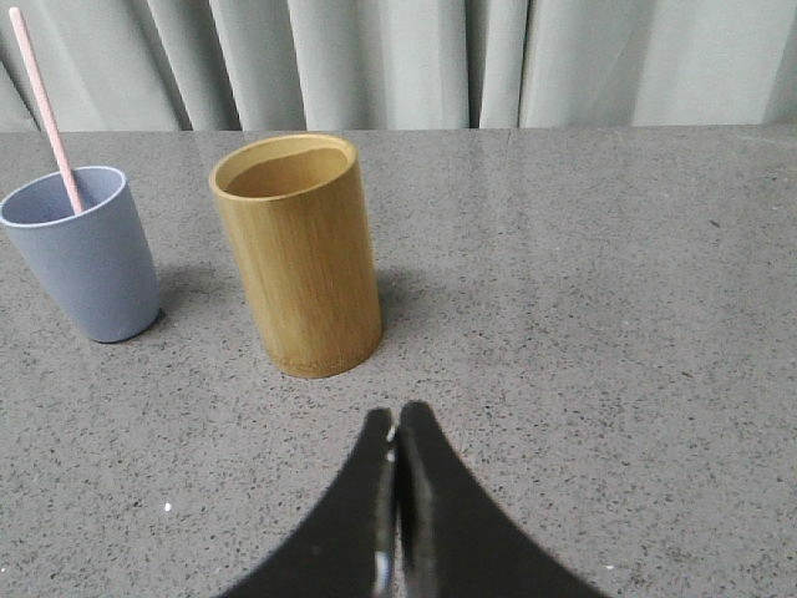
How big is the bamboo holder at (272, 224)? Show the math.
Real size ≈ 14.7 cm
Opposite edges: (278, 138), (316, 376)
Size in the image = √((316 - 278)² + (376 - 138)²) = 241 px
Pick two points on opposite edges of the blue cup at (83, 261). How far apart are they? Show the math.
Real size ≈ 11.9 cm
Opposite edges: (55, 173), (109, 342)
Size in the image = √((109 - 55)² + (342 - 173)²) = 177 px
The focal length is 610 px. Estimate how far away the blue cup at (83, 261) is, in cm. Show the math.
Depth = focal length × real size / size in the image = 610 × 11.9 / 177 = 41.0 cm
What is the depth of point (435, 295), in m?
0.441
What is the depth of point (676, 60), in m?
0.612
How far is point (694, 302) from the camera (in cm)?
40.7
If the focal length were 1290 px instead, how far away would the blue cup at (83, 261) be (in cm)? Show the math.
Depth = focal length × real size / size in the image = 1290 × 11.9 / 177 = 86.7 cm
